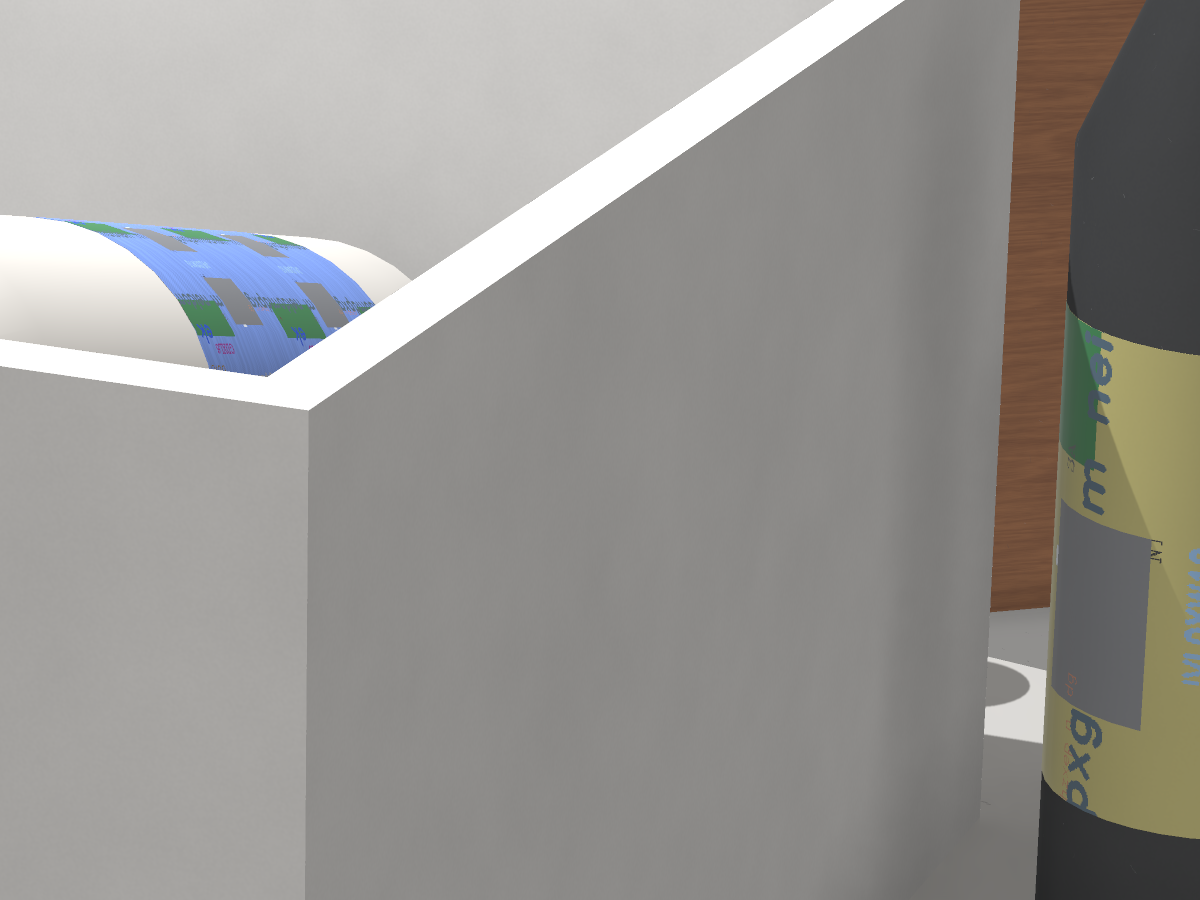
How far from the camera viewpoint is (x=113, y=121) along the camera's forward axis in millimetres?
1327

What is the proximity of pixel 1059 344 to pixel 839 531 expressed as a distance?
3.000 m

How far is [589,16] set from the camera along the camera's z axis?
1273 mm

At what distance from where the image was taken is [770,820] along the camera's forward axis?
1153 millimetres

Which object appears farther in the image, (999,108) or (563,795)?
(999,108)

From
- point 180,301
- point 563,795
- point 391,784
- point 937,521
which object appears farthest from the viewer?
point 937,521

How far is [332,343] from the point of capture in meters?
0.922

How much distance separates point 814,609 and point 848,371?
5.1 cm

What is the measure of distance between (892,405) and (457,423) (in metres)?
0.262

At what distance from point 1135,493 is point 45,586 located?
1.107 ft

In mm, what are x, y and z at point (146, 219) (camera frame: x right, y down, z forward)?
(-110, -56, 1331)

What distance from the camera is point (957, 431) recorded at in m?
1.248

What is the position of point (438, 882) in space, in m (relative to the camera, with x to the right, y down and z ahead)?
(-0.029, 0.077, 0.972)

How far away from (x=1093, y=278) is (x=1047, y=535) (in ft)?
9.962

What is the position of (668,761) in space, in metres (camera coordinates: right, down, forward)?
(0.014, 0.062, 1.084)

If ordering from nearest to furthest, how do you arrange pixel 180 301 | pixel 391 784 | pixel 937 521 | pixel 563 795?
pixel 391 784, pixel 563 795, pixel 180 301, pixel 937 521

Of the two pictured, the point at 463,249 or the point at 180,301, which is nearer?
the point at 463,249

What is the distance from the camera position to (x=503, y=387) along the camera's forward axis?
969 millimetres

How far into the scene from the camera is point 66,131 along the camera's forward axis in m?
1.332

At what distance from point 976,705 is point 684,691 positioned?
0.721ft

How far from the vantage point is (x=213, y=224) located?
1325 mm

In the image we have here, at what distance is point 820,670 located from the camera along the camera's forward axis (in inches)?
46.17

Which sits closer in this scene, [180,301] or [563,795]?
[563,795]
